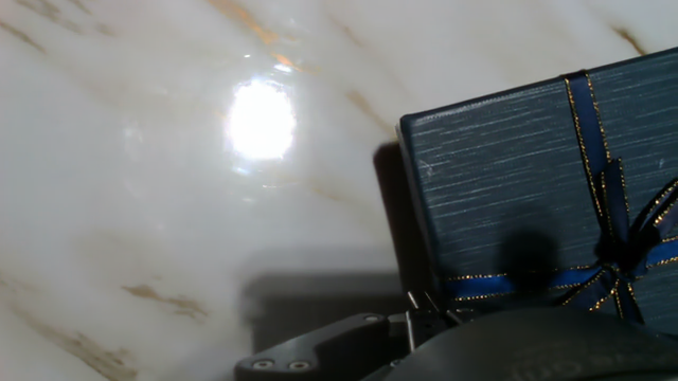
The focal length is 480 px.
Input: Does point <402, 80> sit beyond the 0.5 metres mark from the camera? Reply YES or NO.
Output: NO
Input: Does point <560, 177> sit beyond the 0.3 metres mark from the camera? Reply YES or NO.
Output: NO
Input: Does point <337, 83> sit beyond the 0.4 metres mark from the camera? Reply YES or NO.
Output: NO
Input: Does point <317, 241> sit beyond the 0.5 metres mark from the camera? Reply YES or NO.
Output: NO
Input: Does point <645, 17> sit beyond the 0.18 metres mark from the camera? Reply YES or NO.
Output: YES
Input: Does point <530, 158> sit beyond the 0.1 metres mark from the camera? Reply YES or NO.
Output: YES
